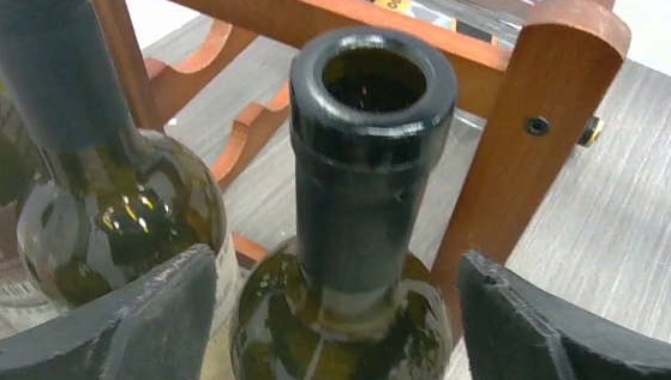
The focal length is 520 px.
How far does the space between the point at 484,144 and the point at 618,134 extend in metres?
0.395

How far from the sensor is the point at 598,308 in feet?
1.261

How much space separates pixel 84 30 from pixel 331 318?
3.75 inches

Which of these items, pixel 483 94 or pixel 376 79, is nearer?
pixel 376 79

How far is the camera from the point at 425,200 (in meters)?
0.443

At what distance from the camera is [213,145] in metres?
0.472

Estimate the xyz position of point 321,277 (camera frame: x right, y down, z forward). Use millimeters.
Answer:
(-3, 21, 124)

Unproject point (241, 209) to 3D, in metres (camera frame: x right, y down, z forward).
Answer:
(-0.077, 0.016, 0.428)

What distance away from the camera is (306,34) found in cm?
18.8

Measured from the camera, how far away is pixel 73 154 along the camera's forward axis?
0.491 ft

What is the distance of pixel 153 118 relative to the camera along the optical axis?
305mm

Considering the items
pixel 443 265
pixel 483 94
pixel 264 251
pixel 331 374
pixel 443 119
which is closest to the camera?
pixel 443 119

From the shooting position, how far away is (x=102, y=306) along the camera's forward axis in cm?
10.0

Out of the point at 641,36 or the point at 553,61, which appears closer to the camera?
the point at 553,61

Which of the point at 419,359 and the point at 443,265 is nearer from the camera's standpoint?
the point at 419,359

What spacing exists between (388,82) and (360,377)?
0.291ft

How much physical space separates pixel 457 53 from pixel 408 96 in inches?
3.03

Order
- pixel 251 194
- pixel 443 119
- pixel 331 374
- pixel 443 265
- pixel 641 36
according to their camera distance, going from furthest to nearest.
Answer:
1. pixel 641 36
2. pixel 251 194
3. pixel 443 265
4. pixel 331 374
5. pixel 443 119

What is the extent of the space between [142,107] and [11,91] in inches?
6.36

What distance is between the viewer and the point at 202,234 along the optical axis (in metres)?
0.186

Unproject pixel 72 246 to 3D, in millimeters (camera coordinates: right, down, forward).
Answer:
(-84, 18, 167)

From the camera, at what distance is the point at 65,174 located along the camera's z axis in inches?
6.13

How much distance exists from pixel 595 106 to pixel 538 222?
301 millimetres
